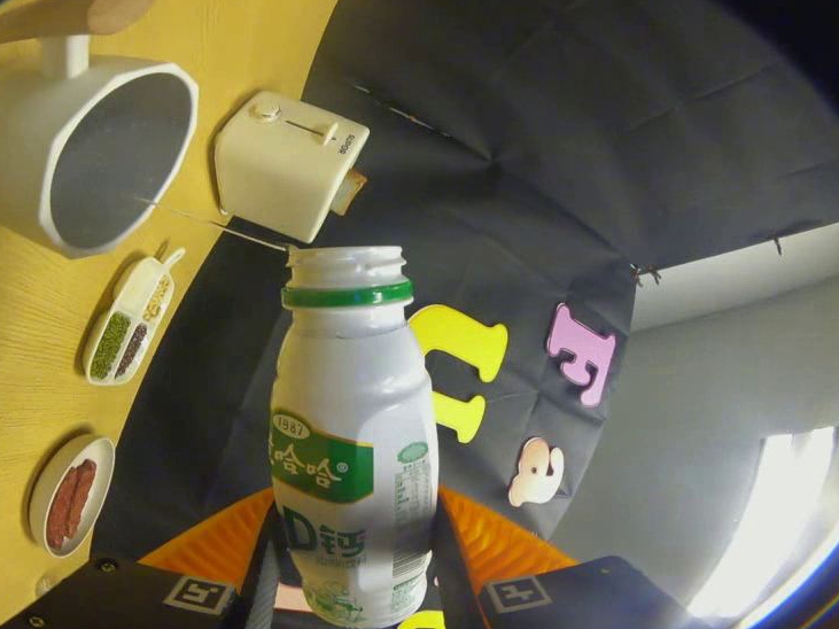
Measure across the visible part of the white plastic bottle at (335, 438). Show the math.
True size ≈ 5.2 cm
Opposite edges: (268, 441), (436, 434)
Size in the image = √((436 − 268)² + (441 − 434)²) = 168 px
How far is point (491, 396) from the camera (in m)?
1.036
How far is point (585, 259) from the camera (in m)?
1.293
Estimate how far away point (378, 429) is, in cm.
10.1
